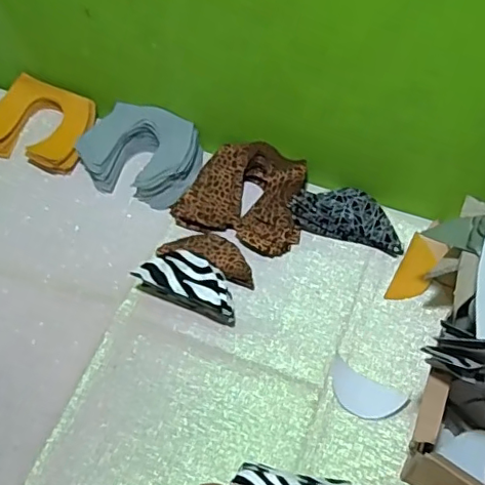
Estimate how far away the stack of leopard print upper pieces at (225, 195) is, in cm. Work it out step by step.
Opposite edges: (179, 198), (297, 241)
Physical size ≈ 16.6 cm
Apparent size = √((297 - 179)² + (241 - 198)²) = 126 px
Focal length ≈ 580 px
Depth = focal length · physical size / apparent size = 580 · 16.6 / 126 = 76.4 cm
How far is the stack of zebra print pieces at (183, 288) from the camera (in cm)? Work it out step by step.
Opposite edges: (131, 271), (235, 315)
Physical size ≈ 13.4 cm
Apparent size = √((235 - 131)² + (315 - 271)²) = 113 px
Depth = focal length · physical size / apparent size = 580 · 13.4 / 113 = 68.8 cm
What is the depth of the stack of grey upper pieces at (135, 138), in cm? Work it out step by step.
Opposite edges: (78, 156), (203, 156)
Physical size ≈ 17.1 cm
Apparent size = 203 - 78 = 125 px
Depth = focal length · physical size / apparent size = 580 · 17.1 / 125 = 79.3 cm
